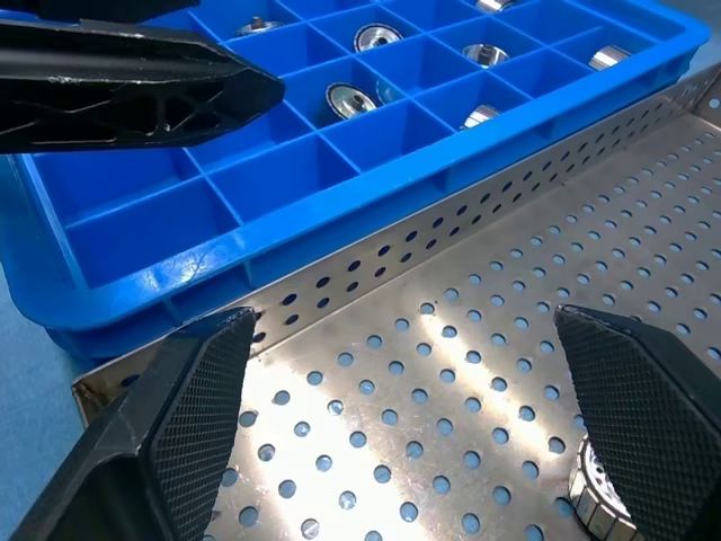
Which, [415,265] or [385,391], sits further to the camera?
[415,265]

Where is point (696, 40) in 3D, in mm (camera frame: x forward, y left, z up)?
(284, -218, 146)

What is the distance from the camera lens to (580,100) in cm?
22.8

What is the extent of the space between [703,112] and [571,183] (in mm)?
150

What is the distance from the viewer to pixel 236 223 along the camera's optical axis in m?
0.187

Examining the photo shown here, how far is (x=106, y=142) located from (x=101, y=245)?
98 mm

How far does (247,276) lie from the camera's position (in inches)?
6.21

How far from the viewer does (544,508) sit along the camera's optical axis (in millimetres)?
163

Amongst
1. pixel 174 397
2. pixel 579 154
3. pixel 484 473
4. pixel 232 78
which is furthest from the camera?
pixel 579 154

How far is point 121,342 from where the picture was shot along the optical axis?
0.478 feet

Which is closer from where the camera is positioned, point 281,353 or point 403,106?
point 281,353

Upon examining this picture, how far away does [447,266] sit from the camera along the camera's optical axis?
0.229 metres

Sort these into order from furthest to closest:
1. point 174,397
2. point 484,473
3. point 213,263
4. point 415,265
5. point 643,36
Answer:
point 643,36
point 415,265
point 484,473
point 213,263
point 174,397

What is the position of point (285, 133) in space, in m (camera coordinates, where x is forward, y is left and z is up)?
(0.249, 0.038, 0.075)

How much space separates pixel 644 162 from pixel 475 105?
11.8 cm

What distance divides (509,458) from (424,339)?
58 mm

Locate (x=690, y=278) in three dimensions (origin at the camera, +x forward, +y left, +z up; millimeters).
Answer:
(235, -178, -6)

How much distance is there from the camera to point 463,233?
0.236 meters

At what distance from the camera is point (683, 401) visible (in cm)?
6.3

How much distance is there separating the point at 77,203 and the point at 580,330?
0.226 metres

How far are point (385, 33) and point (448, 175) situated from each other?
169 mm

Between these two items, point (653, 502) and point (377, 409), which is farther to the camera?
point (377, 409)

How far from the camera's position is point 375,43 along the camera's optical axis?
30.5cm
